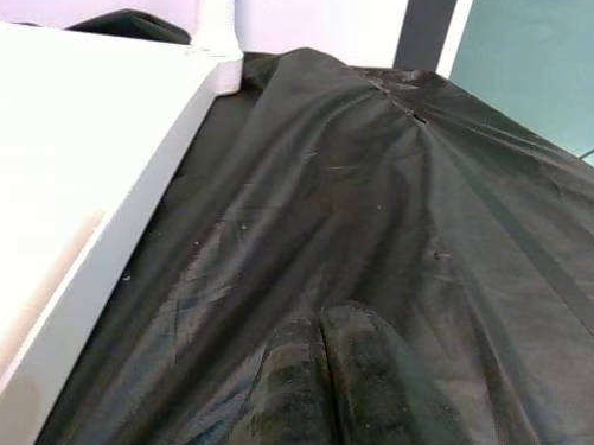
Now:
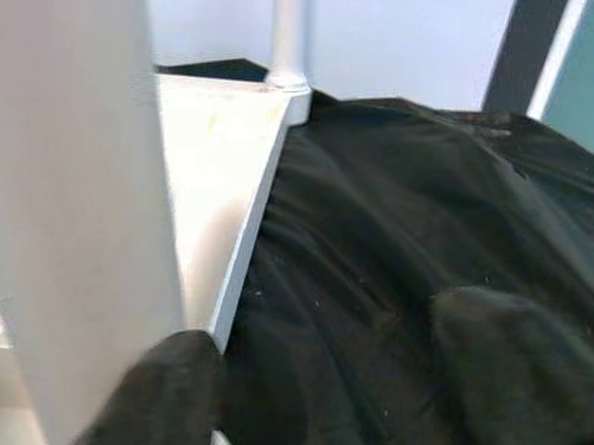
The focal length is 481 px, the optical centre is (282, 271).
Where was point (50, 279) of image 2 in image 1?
out of view
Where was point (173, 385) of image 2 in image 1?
on the gripper
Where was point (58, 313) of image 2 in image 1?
out of view
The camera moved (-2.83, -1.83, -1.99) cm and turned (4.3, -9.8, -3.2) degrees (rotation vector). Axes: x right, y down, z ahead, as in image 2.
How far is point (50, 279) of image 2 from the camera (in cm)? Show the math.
In image 1: out of view, so can't triangulate
Estimated depth ≈ 8.4 cm
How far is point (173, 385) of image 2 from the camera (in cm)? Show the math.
In image 1: it moves with the camera, so can't triangulate
Estimated depth ≈ 7.4 cm
